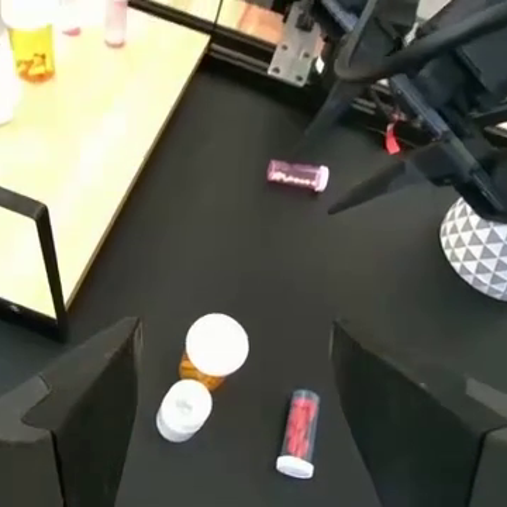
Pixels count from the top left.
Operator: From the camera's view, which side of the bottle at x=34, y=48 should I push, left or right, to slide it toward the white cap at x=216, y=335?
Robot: Left.
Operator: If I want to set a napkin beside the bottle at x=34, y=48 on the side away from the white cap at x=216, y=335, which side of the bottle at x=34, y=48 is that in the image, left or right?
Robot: Left.
